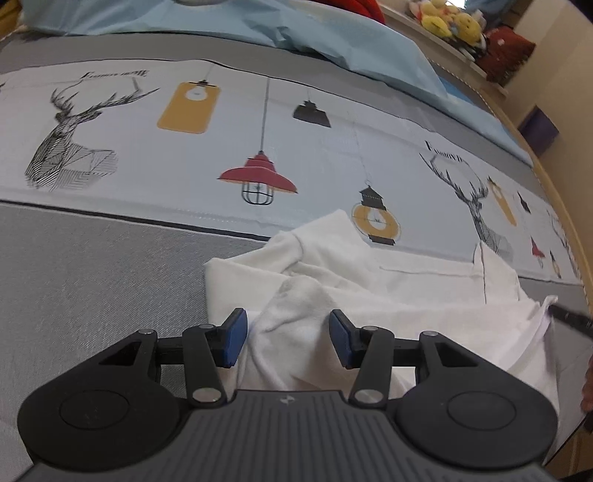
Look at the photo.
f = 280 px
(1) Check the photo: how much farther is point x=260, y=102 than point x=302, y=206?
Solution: That's about 7.2 cm.
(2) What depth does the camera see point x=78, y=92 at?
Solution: It's roughly 25.8 cm from the lens.
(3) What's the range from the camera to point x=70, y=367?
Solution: Around 13.6 cm.
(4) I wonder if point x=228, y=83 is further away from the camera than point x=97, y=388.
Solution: yes
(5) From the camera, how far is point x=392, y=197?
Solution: Approximately 32.4 cm.
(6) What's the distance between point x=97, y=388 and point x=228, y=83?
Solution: Around 40.9 cm, point to point.
